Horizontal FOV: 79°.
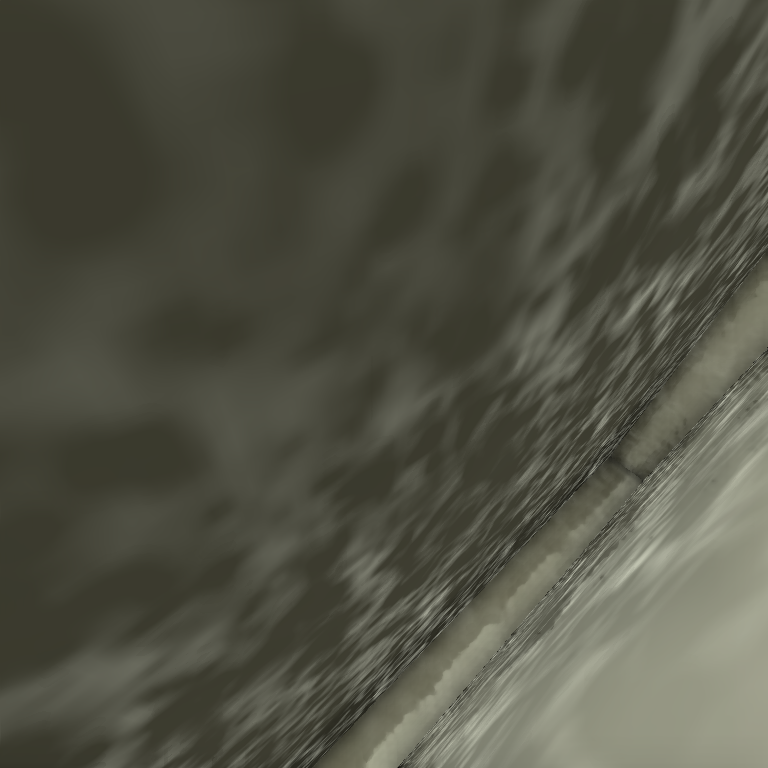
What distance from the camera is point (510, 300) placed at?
184 millimetres

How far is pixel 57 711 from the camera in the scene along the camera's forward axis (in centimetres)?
13.9

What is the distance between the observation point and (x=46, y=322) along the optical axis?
7.1cm

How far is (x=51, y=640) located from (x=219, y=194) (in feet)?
0.390

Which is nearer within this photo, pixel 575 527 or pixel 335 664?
pixel 335 664

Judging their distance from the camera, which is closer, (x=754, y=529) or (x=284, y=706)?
(x=754, y=529)

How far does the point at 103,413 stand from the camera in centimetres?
8.7

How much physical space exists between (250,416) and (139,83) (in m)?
0.074

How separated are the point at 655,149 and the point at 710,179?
0.121 meters

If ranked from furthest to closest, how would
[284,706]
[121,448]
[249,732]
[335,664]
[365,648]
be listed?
[365,648] > [335,664] > [284,706] > [249,732] > [121,448]

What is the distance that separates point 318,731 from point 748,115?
72.1 centimetres

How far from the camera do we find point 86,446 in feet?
0.292

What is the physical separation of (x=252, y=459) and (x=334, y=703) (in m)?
0.523

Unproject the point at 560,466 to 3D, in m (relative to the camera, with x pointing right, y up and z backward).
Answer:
(0.242, -0.113, -0.632)

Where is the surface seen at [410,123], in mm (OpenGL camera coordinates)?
(5, 54, -95)

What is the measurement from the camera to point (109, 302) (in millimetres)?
75

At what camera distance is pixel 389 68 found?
8.4 centimetres

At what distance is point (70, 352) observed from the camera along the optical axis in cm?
7.6

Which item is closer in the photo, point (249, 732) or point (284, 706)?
point (249, 732)

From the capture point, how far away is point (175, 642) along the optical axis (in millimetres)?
164

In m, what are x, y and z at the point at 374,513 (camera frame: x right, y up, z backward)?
(-0.005, -0.064, -0.226)

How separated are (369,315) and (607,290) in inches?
7.87

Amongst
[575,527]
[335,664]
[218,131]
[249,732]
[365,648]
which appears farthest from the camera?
[575,527]
